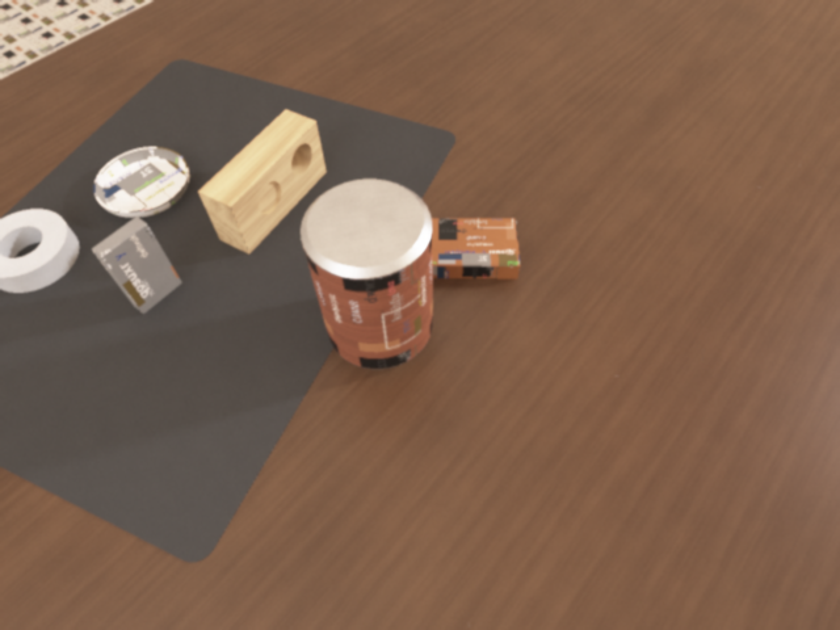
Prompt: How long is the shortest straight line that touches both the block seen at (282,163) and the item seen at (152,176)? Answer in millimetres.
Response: 53 millimetres

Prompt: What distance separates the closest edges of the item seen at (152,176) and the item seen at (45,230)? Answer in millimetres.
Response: 30 millimetres

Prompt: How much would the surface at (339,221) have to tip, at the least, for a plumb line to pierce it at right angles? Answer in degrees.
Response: 0 degrees

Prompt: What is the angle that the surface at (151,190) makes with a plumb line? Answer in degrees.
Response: 90 degrees

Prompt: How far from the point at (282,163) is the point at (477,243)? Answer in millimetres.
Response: 159 millimetres

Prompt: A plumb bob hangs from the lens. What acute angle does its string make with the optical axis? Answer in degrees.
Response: 33 degrees

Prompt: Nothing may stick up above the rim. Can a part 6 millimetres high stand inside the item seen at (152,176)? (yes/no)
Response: yes

